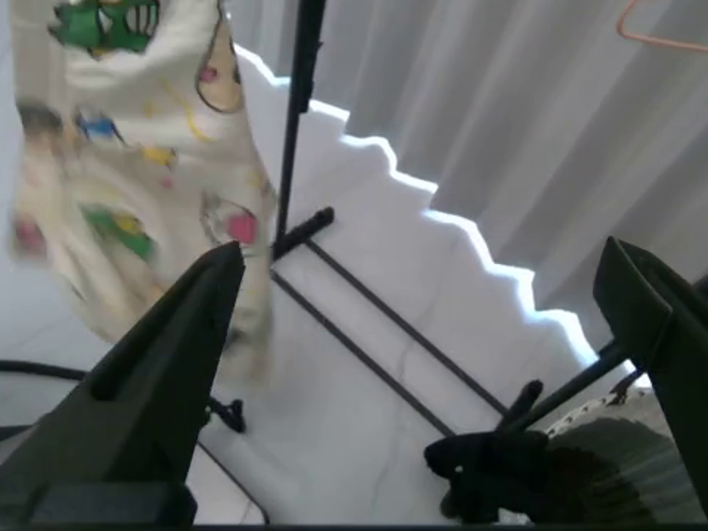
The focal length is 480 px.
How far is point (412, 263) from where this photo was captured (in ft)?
4.34

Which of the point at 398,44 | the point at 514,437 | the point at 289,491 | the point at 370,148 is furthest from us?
the point at 370,148

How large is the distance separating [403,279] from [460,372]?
290mm

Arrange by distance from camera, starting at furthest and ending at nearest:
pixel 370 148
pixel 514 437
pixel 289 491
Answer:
pixel 370 148
pixel 289 491
pixel 514 437

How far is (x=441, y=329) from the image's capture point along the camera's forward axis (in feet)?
4.01

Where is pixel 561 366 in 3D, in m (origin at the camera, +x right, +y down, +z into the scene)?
(0.543, 0.265, 1.214)

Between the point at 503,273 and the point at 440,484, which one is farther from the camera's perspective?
the point at 503,273

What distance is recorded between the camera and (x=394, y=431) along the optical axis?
1054 millimetres

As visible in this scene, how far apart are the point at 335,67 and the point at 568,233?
879 mm

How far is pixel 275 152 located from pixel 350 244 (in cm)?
39.1

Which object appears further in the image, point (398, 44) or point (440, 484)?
point (398, 44)

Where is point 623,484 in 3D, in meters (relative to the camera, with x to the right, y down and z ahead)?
(0.546, 0.444, 0.926)

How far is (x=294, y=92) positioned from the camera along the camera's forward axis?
0.88m

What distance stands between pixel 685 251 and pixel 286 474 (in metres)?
1.02

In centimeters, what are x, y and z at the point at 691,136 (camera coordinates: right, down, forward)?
(69.2, -26.5, 93.0)

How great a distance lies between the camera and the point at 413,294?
1.27 metres

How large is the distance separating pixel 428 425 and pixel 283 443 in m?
0.32

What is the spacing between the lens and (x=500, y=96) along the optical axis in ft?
3.88

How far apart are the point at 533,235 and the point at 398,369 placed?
55.5cm

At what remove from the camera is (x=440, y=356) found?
3.858 feet

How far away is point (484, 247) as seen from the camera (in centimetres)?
139.6

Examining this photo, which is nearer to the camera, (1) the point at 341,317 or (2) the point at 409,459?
(2) the point at 409,459

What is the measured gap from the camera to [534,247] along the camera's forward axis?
135.1cm
